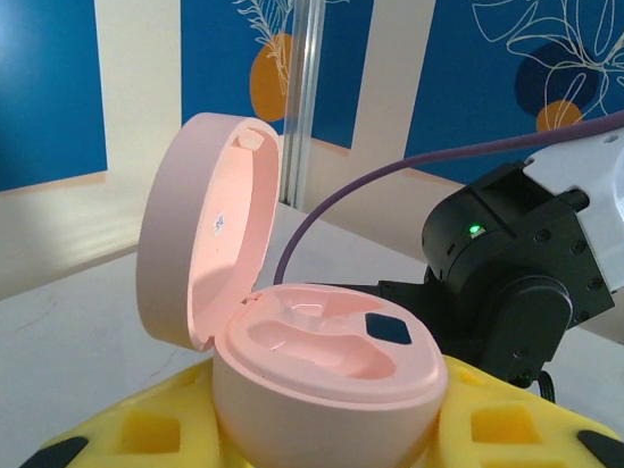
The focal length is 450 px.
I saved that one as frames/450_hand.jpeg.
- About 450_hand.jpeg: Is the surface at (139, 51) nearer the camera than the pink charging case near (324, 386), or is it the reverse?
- the pink charging case near (324, 386)
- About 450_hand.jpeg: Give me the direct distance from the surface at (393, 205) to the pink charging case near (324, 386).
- approximately 0.797 m
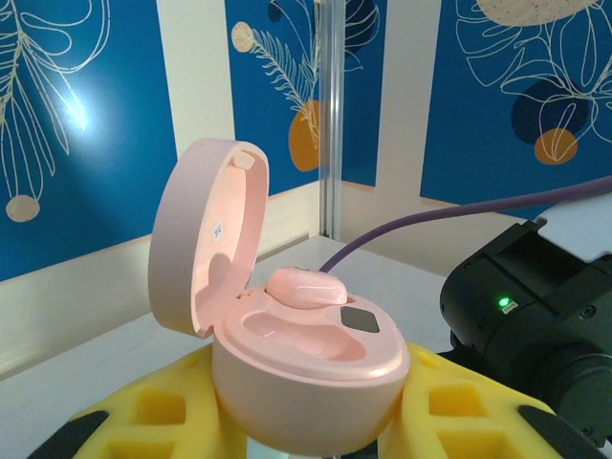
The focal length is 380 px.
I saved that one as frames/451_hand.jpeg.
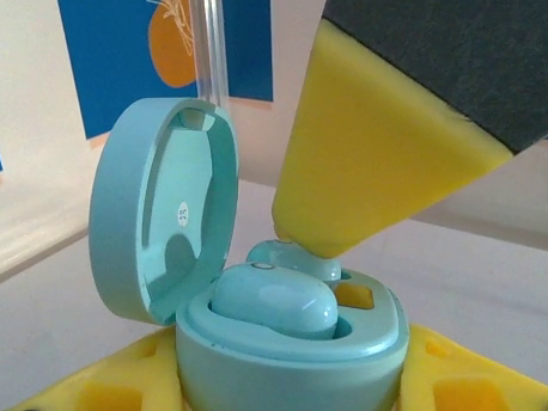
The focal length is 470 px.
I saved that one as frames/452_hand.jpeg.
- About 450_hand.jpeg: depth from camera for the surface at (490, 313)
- approximately 0.184 m
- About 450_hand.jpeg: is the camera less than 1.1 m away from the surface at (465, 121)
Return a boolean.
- true
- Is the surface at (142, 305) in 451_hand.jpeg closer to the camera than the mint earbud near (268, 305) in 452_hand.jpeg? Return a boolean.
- false
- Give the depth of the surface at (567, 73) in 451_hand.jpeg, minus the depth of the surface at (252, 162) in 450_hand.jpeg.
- 0.486 m
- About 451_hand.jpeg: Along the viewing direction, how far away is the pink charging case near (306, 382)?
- approximately 0.058 m
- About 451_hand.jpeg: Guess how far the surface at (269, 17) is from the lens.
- approximately 0.703 m
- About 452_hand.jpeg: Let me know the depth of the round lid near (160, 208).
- approximately 0.092 m
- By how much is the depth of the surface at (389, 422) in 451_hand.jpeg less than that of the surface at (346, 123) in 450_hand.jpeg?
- 0.781 m
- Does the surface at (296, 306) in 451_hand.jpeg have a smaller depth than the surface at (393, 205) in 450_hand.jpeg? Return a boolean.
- true
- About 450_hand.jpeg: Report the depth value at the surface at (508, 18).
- approximately 0.632 m
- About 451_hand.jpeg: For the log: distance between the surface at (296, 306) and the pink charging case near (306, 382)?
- approximately 0.031 m
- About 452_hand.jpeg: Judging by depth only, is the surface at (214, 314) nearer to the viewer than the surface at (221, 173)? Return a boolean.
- true
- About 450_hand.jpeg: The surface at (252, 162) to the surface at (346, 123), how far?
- approximately 0.780 m
